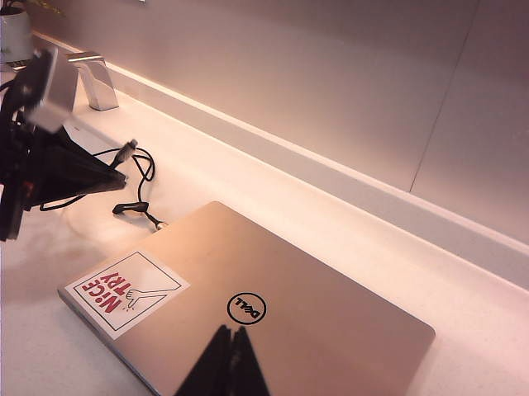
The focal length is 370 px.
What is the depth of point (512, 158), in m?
0.439
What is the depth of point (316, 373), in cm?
33.4
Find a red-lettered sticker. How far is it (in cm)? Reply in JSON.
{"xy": [121, 293], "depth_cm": 38.6}
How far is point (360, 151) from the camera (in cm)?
56.3
